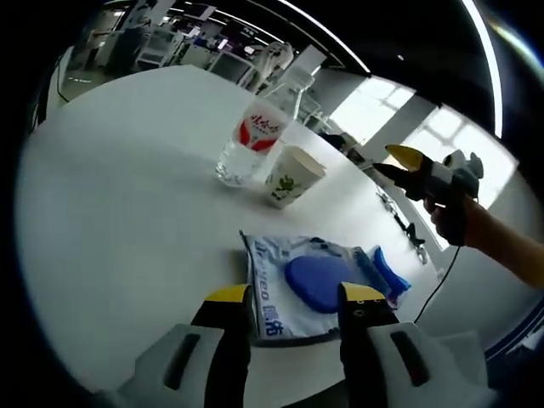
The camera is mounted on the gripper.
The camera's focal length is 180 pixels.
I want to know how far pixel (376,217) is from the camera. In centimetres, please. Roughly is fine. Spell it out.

sixty-seven centimetres

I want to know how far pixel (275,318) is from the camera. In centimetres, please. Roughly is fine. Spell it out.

thirteen centimetres

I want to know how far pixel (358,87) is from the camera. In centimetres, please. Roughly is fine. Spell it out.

three hundred fifty-three centimetres

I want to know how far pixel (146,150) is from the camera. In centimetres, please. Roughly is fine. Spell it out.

seventeen centimetres

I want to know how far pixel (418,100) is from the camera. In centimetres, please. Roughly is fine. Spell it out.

two hundred twenty centimetres

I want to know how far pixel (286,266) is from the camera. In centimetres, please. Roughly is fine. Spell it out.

eighteen centimetres

